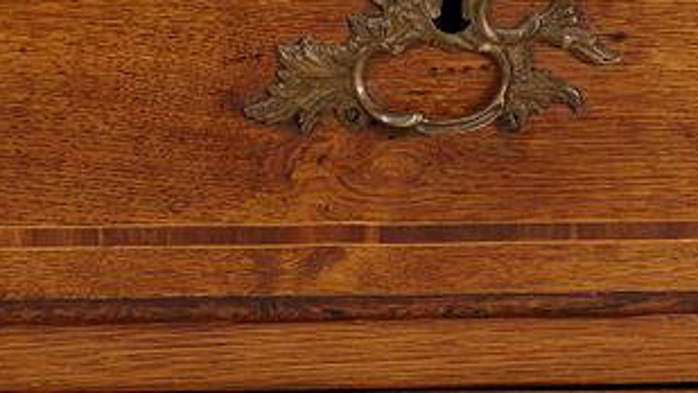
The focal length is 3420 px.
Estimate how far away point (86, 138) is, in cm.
117.3
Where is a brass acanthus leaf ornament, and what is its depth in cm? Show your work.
Location: (416, 25)
Opposite edges: (245, 107), (579, 12)
Apparent size = sqrt((579 - 245)^2 + (107 - 12)^2) = 347 px
Physical size: about 11.9 cm
Distance from the camera = focal length * physical size / apparent size = 3420 * 11.9 / 347 = 117.3 cm
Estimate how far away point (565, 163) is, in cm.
118.4
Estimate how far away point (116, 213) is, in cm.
117.5
